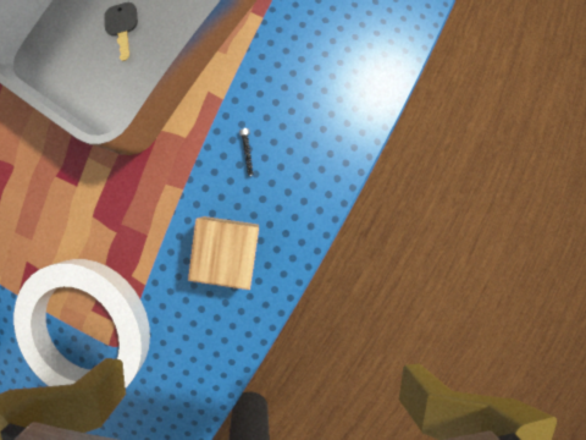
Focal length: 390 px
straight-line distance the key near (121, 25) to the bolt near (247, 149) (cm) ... 14.2
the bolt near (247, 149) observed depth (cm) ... 26.4
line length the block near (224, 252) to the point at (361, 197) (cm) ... 69.8
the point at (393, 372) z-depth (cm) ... 92.6
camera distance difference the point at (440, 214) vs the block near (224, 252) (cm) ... 68.4
